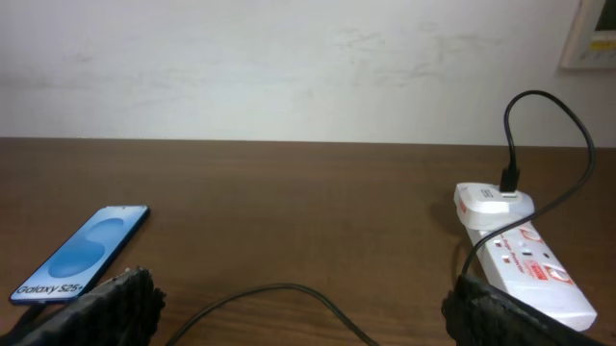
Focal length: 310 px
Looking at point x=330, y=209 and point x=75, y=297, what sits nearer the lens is point x=75, y=297.
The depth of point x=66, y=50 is 61.3 cm.
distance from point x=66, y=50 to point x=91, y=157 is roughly 21.8 cm
